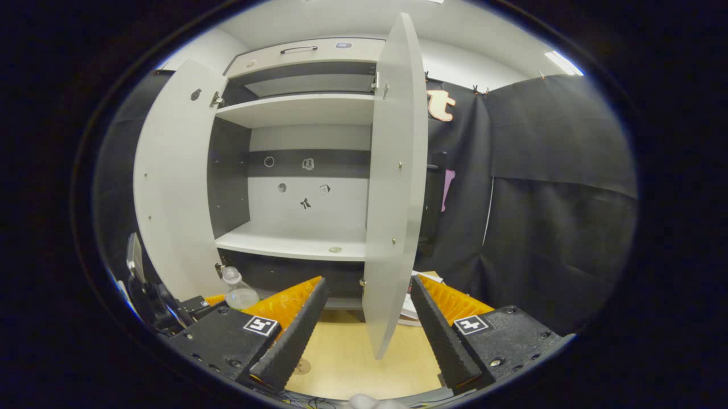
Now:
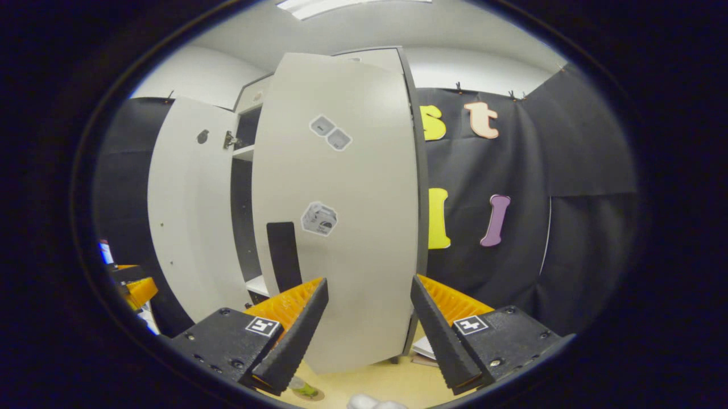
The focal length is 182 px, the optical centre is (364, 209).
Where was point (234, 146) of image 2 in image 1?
[218, 105]
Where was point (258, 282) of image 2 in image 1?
[227, 238]
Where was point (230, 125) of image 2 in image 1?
[219, 86]
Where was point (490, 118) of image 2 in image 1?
[448, 104]
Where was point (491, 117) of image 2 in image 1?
[448, 104]
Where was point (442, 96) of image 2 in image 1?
hidden
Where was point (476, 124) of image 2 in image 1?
[433, 108]
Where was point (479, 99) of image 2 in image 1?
[442, 88]
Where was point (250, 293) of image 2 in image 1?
[219, 250]
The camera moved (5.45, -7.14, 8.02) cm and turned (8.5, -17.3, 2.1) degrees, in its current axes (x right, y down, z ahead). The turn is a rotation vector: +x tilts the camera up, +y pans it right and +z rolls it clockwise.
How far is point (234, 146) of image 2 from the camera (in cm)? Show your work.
Match in image 1: (218, 105)
Lens distortion: too large to triangulate
Depth ~ 41.2 cm
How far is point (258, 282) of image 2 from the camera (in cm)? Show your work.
Match in image 1: (227, 238)
Lens distortion: too large to triangulate
Depth ~ 47.5 cm
